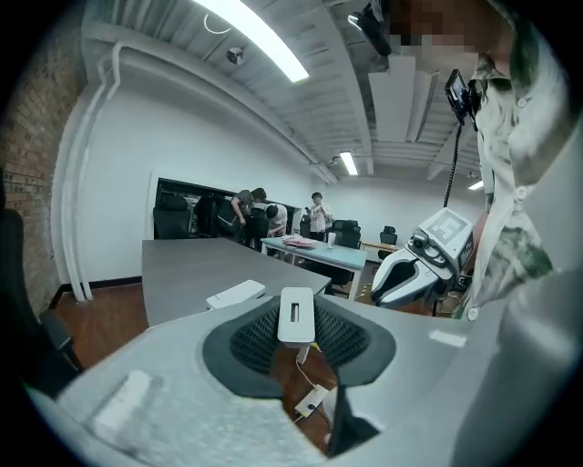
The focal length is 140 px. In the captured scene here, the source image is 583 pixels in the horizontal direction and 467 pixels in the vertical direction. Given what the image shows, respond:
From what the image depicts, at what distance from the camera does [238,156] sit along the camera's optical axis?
1970 mm

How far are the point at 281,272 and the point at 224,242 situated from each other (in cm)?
74.1

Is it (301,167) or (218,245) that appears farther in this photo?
(301,167)

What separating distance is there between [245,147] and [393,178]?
3736mm

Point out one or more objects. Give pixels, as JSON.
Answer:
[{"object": "small white charger", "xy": [296, 316]}]

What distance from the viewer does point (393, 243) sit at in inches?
113.83

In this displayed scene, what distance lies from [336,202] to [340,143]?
1795mm

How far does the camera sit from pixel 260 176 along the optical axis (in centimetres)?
243.2

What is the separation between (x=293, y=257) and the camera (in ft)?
7.135

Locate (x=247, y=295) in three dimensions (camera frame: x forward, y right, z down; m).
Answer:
(0.426, -0.150, 0.216)

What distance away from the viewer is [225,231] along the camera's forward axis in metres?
1.805

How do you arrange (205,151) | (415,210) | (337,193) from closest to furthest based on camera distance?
(205,151)
(415,210)
(337,193)

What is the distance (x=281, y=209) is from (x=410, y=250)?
7.010 ft

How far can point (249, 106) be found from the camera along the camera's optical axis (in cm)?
124.8

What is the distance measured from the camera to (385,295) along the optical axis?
165 millimetres

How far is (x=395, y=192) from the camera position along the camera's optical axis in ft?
10.284

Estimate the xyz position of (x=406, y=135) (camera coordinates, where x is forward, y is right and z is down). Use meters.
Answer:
(1.515, 1.803, -1.502)

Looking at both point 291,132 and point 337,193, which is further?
point 337,193
